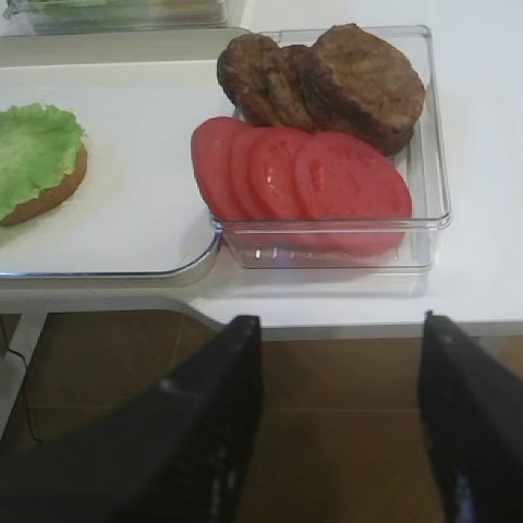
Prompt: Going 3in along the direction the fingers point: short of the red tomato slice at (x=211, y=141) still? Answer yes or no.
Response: yes

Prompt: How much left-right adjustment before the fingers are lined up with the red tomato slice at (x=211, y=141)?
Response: left: 0.072m

